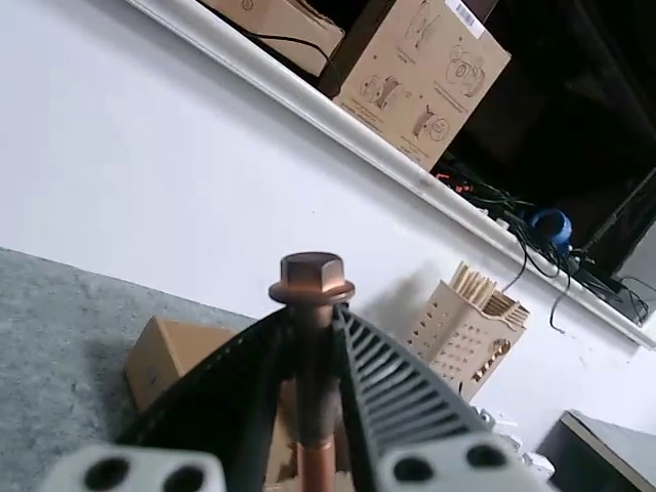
[INFO] estimated depth of the spot at pixel x=259, y=205: 50.6 centimetres
[INFO] the bolt near x=312, y=282 distance from viewpoint: 11.2 centimetres
[INFO] estimated depth of the spot at pixel x=622, y=147: 107.8 centimetres
[INFO] sensor-to-spot at pixel x=86, y=120 distance: 39.5 centimetres
